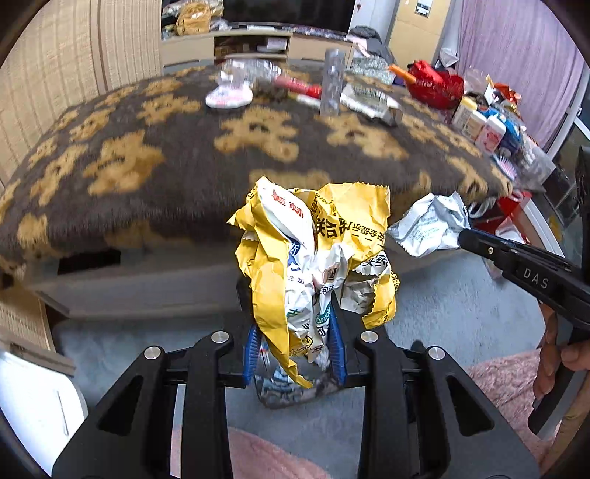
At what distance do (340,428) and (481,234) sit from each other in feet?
1.599

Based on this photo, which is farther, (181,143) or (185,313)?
(185,313)

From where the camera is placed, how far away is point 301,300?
0.085 meters

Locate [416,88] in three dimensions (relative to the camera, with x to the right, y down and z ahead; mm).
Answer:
(370, -454, 511)

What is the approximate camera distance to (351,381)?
0.062 meters

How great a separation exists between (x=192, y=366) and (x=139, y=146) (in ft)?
0.877

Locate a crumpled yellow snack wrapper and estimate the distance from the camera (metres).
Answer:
[321, 243], 0.096 metres

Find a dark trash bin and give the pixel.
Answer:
(295,387)

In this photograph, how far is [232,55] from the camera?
1.148m

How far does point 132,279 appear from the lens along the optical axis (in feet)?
0.966

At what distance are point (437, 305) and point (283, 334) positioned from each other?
26.95 inches

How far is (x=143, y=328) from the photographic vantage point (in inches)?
16.86

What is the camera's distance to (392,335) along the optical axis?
51.5cm

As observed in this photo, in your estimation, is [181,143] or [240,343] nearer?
[240,343]

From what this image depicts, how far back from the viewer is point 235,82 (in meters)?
0.283

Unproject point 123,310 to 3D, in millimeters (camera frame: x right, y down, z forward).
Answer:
(-398, 169, 395)

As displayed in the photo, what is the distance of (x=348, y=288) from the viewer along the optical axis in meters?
0.107

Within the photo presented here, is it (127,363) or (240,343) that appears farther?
(127,363)

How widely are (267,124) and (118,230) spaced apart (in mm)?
213
